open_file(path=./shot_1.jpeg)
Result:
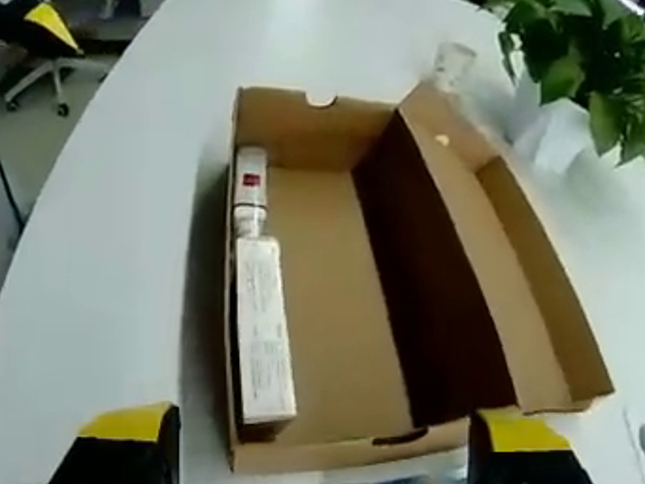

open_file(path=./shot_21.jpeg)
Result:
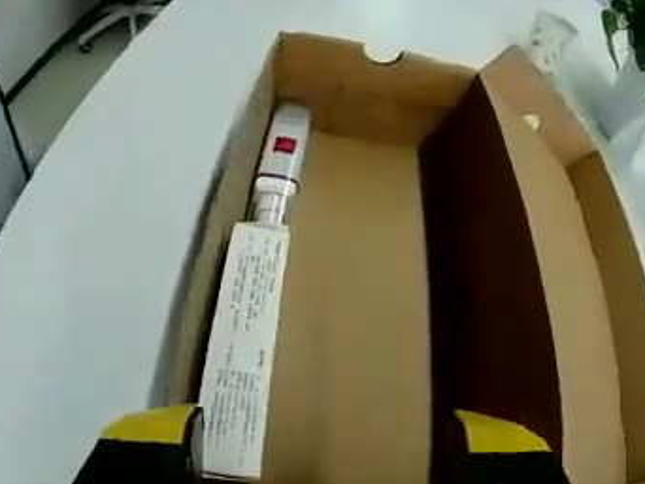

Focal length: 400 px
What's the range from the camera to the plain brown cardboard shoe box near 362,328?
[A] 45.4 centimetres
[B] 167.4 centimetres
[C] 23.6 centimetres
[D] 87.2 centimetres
C
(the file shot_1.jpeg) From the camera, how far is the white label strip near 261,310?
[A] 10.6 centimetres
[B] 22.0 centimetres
B
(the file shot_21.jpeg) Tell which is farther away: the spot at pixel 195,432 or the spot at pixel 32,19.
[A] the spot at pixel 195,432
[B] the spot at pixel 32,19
B
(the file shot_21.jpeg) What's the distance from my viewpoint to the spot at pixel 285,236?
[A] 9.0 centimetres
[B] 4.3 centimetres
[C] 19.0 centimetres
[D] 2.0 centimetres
C
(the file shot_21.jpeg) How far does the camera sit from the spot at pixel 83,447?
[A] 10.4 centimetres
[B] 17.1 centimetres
B
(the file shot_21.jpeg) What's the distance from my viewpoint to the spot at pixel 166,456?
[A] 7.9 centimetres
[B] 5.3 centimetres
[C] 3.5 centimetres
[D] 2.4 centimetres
A
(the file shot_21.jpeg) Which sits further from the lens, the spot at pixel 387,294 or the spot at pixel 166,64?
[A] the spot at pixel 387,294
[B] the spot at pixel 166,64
B
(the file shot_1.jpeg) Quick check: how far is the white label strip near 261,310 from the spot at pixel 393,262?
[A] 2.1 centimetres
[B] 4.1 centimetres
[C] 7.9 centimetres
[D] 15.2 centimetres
D
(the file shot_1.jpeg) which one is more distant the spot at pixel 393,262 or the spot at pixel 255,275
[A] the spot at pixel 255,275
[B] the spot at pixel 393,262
B
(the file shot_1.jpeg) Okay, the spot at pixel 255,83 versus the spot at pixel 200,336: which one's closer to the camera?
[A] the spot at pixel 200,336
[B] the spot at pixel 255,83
A
